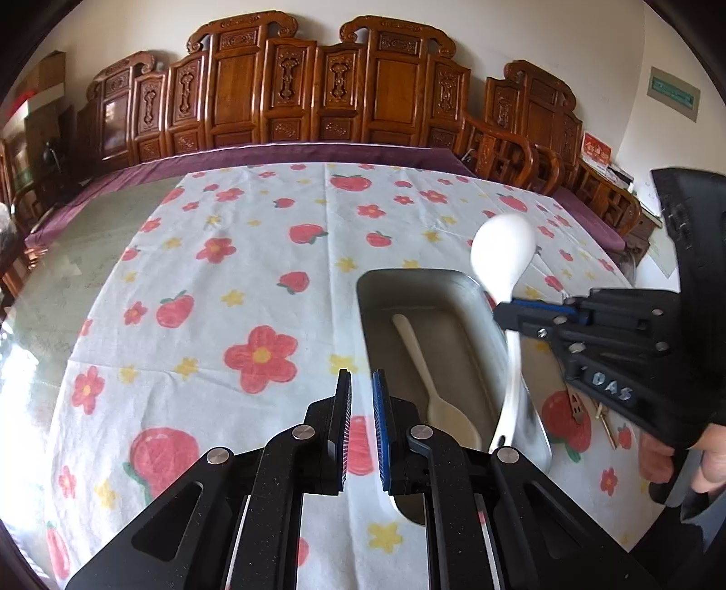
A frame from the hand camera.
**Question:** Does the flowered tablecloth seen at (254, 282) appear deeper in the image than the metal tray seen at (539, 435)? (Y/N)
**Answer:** Y

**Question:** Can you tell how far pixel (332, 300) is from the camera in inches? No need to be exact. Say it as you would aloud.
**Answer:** twelve inches

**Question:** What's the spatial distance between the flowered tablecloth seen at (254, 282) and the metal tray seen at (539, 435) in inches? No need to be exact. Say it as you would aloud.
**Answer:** thirteen inches

